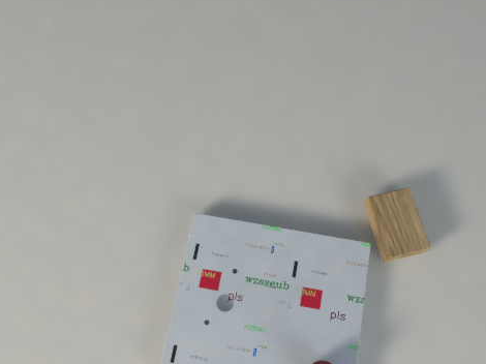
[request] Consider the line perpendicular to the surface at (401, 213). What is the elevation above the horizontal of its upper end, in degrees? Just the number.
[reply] 90
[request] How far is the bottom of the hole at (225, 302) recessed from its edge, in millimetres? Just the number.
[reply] 5
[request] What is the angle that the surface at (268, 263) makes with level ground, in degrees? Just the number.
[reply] 0
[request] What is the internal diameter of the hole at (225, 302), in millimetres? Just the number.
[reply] 14
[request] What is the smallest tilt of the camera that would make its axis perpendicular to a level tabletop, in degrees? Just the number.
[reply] 20
